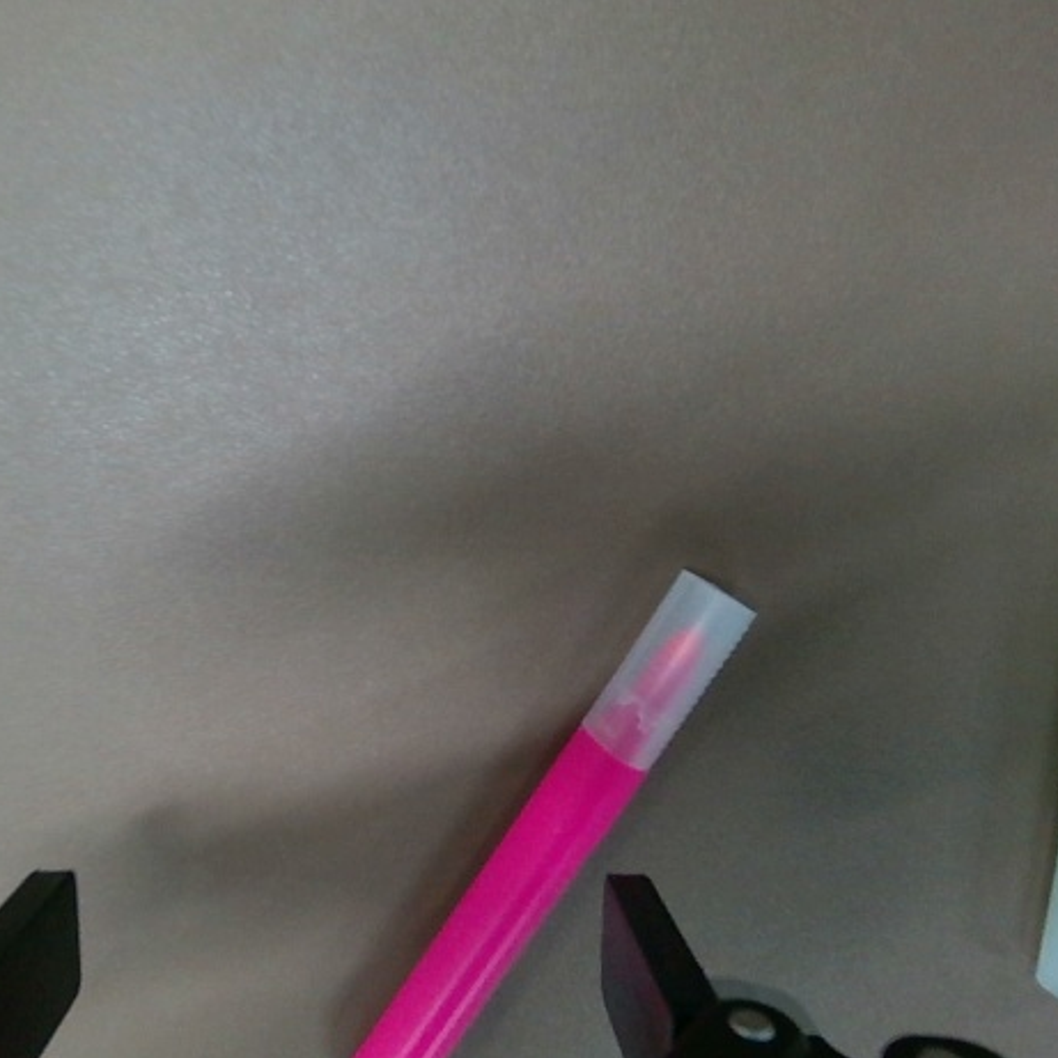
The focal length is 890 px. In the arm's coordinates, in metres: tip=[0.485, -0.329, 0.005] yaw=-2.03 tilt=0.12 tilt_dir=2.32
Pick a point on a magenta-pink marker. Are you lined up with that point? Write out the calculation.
Magenta-pink marker: at (701, 623)
Where the gripper would land: (350, 860)
Offset right in the image ≈ 0.065 m
Offset up in the image ≈ 0.050 m
Image right, in the arm's axes = (cos(yaw), sin(yaw)) = (cos(-2.03), sin(-2.03)) = (-0.443, -0.896)
Image up, in the arm's axes = (-sin(yaw), cos(yaw)) = (0.896, -0.443)
Move = offset right × image right + offset up × image up = 0.065 × (-0.443, -0.896) + 0.050 × (0.896, -0.443) = (0.016, -0.080) m
New position = tip + move = (0.485, -0.329) + (0.016, -0.080) = (0.501, -0.409) m
Distance to move = √(0.016² + (-0.080)²) = 0.082 m
Lined up (within 0.02 m)? 0.082 ≥ 0.02, so no
